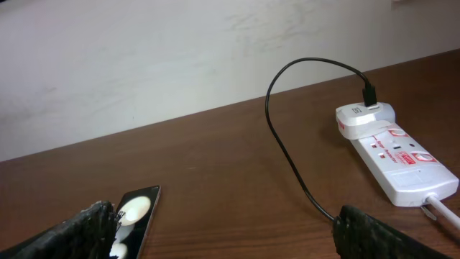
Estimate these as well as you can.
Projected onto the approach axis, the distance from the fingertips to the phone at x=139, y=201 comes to twenty-three centimetres.
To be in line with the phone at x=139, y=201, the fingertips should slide fifteen centimetres to the left.
